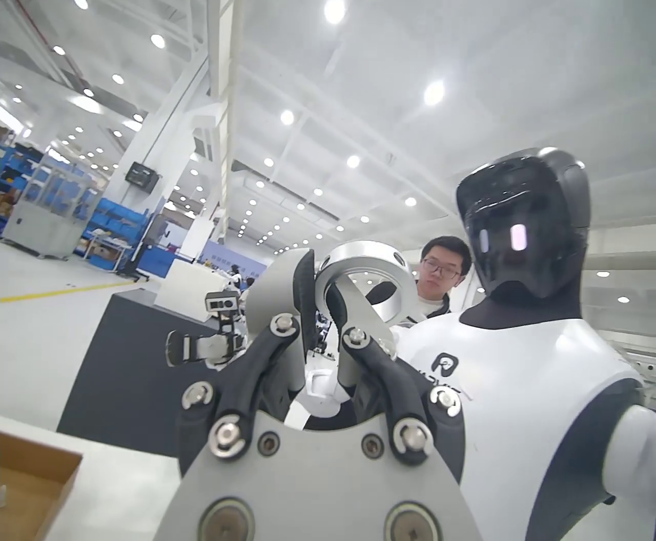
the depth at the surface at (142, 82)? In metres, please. ~5.811 metres.
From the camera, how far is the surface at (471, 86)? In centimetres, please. ~408.4 centimetres.
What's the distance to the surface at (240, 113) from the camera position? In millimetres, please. ~6575 millimetres.
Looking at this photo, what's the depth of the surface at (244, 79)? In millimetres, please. ~5606 millimetres.
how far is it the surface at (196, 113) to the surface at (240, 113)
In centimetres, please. ~119.4 centimetres.
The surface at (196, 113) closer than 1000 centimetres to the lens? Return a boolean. True
